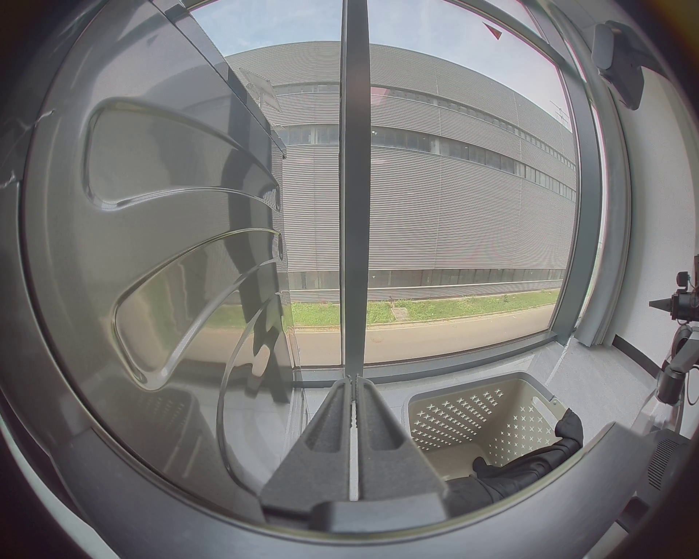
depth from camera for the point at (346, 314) 549 mm.
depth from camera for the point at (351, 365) 617 mm.
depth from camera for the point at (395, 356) 830 mm.
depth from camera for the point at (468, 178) 593 mm.
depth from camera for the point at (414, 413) 357 mm.
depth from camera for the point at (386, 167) 570 mm.
